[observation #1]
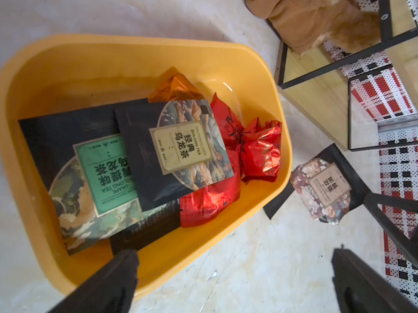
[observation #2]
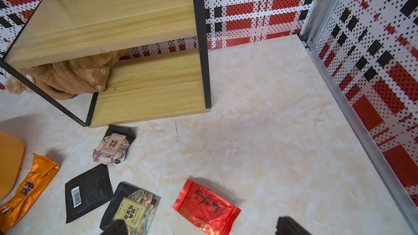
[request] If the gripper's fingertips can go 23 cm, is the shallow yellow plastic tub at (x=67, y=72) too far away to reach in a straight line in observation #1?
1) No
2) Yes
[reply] 1) No
